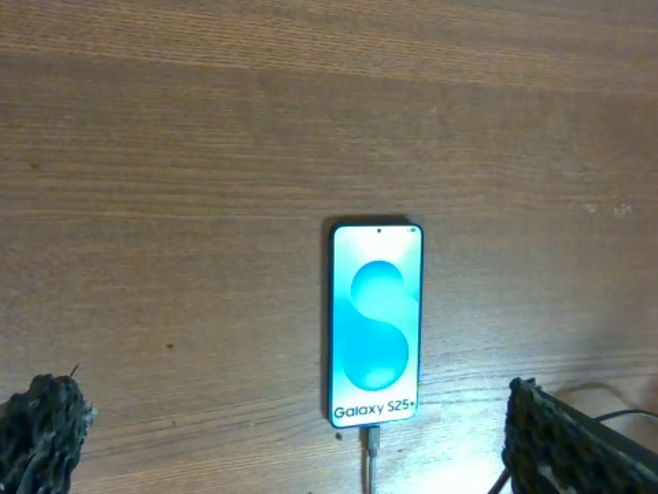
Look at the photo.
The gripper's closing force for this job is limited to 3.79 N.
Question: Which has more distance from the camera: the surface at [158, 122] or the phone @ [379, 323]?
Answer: the phone @ [379, 323]

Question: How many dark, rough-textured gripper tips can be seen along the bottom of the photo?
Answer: Two

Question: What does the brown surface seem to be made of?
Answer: It seems to be made of wood or a wood-look material, with visible grain.

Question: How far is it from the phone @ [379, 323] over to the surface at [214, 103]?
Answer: 20.0 cm

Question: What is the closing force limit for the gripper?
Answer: 3.79 N

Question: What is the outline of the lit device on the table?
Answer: Rectangle with rounded corners

